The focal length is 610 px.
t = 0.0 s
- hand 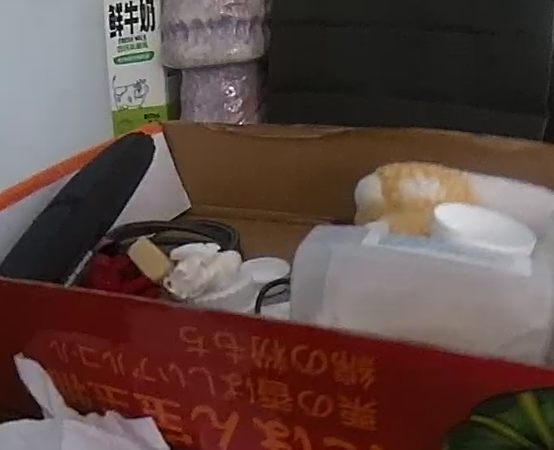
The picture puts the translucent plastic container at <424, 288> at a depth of 185 millimeters.
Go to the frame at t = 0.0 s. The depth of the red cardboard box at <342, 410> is 158 millimeters.
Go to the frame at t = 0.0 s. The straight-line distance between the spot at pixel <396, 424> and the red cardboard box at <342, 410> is 15 millimeters.
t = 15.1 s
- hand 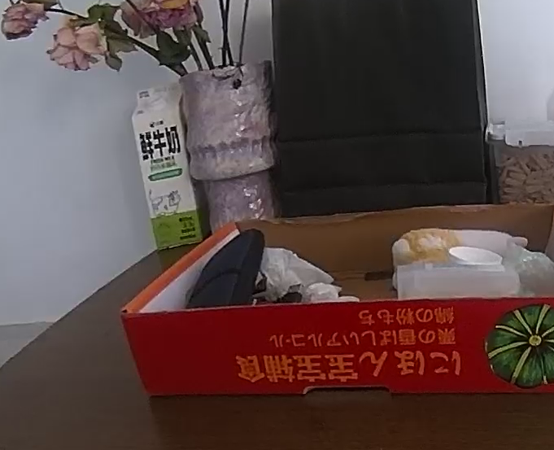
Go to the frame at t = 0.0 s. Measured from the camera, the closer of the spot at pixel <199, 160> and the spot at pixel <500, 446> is the spot at pixel <500, 446>.
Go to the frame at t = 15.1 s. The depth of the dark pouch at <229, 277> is 473 millimeters.
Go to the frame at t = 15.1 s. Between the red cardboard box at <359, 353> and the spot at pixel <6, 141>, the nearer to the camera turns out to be the red cardboard box at <359, 353>.
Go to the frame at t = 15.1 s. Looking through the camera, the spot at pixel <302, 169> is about 786 millimeters away.
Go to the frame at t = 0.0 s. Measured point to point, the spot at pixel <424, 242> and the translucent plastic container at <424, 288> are 22 millimeters apart.
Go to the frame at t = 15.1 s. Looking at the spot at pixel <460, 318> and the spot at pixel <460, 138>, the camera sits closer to the spot at pixel <460, 318>.
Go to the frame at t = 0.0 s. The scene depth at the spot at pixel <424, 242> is 202 millimeters.
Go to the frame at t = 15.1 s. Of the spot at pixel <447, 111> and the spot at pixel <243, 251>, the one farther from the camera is the spot at pixel <447, 111>.
